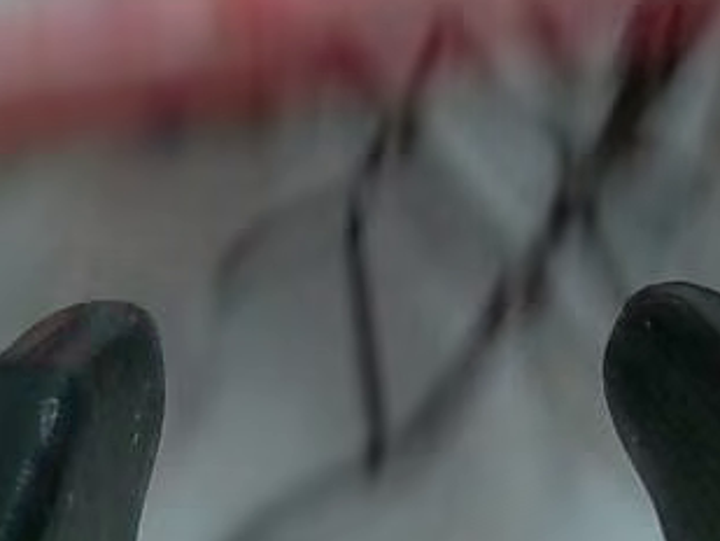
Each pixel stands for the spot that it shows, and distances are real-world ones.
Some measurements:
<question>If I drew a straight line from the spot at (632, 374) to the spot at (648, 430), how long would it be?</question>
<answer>Approximately 0.7 centimetres.</answer>
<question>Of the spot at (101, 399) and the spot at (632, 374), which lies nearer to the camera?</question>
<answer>The spot at (101, 399).</answer>
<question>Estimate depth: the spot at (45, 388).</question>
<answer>Approximately 7.2 centimetres.</answer>
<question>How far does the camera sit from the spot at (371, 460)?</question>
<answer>Approximately 102.0 centimetres.</answer>
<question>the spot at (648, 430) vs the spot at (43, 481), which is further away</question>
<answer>The spot at (648, 430).</answer>
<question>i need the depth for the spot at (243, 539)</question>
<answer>Approximately 97.0 centimetres.</answer>
